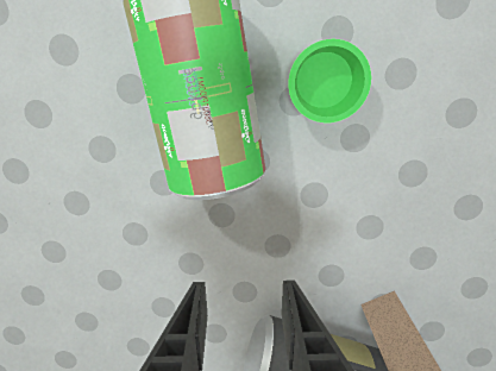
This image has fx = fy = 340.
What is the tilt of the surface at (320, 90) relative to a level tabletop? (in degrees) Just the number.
0
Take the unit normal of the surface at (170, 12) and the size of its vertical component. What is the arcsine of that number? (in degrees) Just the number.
88
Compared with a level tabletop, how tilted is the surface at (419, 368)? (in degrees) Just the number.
90
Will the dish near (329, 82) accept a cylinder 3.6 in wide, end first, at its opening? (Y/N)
N
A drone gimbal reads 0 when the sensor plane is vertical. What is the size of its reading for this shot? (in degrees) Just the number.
69
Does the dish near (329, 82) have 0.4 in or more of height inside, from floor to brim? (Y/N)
Y
